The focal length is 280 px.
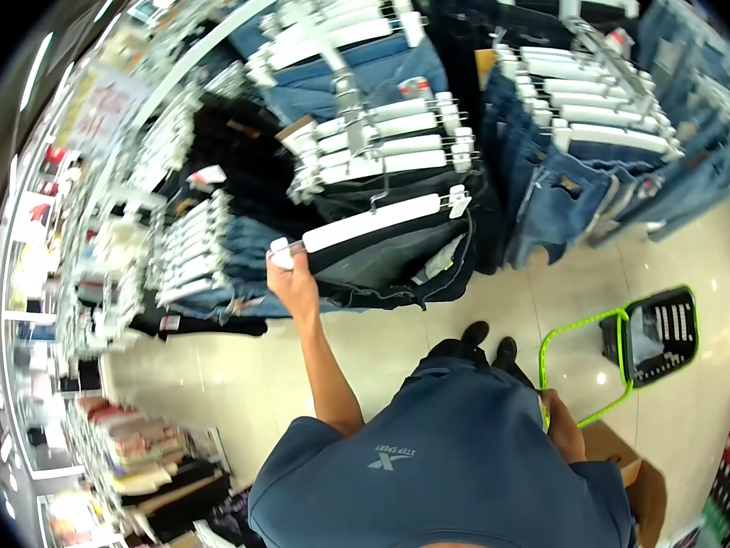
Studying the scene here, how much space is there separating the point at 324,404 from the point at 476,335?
1120mm

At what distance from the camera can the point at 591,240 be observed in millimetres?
1244

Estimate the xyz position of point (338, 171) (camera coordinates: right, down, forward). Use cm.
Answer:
(-4.6, -16.9, 44.3)

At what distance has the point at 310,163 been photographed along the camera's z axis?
0.464m

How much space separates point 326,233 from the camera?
376mm

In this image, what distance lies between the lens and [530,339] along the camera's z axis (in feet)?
4.368

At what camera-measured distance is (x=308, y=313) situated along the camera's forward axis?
16.30 inches

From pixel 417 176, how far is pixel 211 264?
1.515 feet

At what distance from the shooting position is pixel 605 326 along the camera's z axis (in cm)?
110.8

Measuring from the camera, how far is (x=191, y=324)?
0.991 metres

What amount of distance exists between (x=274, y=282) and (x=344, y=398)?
0.220m

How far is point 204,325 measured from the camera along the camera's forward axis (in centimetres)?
103.3

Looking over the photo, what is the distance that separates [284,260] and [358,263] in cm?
13.8

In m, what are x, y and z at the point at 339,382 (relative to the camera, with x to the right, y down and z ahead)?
(-0.043, 0.176, 0.433)

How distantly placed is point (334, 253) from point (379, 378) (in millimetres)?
1361

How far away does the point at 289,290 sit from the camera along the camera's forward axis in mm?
396

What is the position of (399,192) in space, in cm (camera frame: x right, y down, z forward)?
(6.1, -14.6, 48.7)
